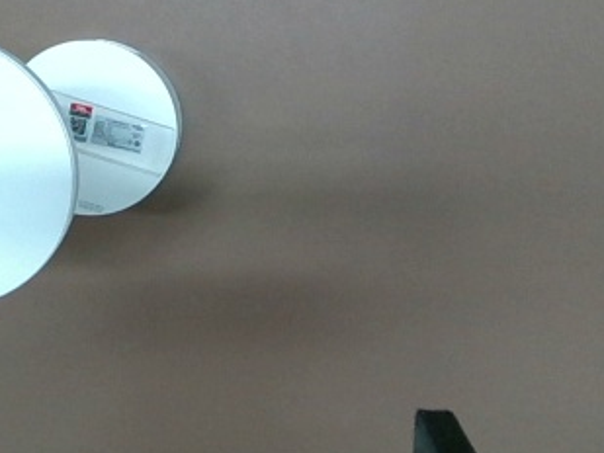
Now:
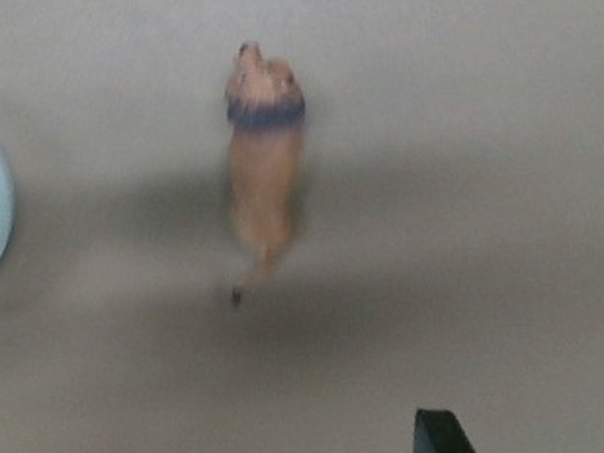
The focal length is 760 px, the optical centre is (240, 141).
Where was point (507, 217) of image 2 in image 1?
[523, 191]
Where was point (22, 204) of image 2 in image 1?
[187, 134]
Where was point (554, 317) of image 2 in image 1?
[545, 265]
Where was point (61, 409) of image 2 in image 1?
[189, 287]
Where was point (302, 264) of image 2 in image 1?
[377, 205]
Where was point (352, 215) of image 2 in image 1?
[417, 175]
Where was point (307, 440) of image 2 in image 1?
[361, 331]
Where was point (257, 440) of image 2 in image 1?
[325, 326]
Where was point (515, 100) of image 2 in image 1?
[541, 110]
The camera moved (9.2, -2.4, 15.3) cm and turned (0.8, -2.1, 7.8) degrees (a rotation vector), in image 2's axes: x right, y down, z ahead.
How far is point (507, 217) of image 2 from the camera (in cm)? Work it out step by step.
Match in image 1: (523, 191)
Lens distortion: small
Corrected for the turn = (523, 191) rotated by (-0.8, 2.1, -7.8) degrees = (560, 161)
Parallax in y = 161 − 217 = -56 px
Pixels from centre = 161 − 141 = 20 px
Depth = (focal length × move down − pixels from centre × move ahead) / parallax = (760 × (-2.4) − 20 × 15.3) / (-56) = (-1824 − 306) / (-56) = -2130 / (-56) = 38.0 cm
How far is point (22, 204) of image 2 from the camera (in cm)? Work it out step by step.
Match in image 1: (187, 134)
Lens distortion: small
Corrected for the turn = (187, 134) rotated by (-0.8, 2.1, -7.8) degrees = (215, 150)
Parallax in x = 215 − 22 = 193 px
Pixels from centre = 215 − 240 = -25 px
Depth = (focal length × move right − pixels from centre × move ahead) / parallax = (760 × 9.2 − (-25) × 15.3) / 193 = (6992 − (-382.5)) / 193 = 7374.5 / 193 = 38.2 cm
